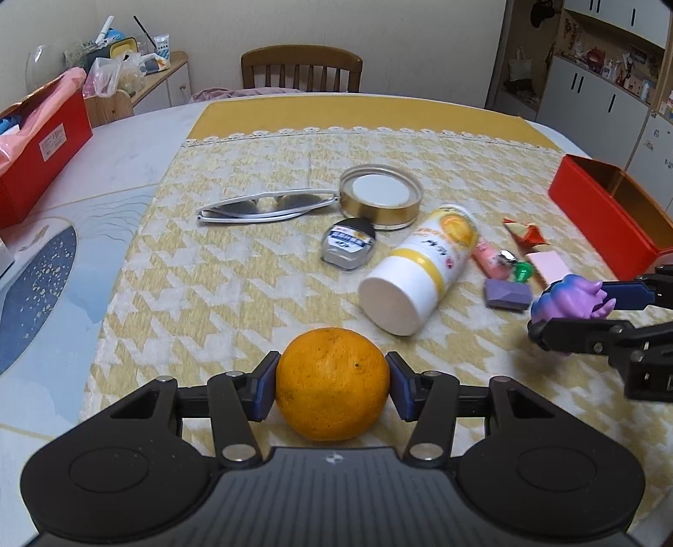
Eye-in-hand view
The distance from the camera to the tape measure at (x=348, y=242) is 0.238 m.
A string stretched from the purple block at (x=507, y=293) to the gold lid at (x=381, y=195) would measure 0.137 m.
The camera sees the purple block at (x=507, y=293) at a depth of 0.217 m.
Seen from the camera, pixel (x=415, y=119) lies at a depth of 0.477 m.
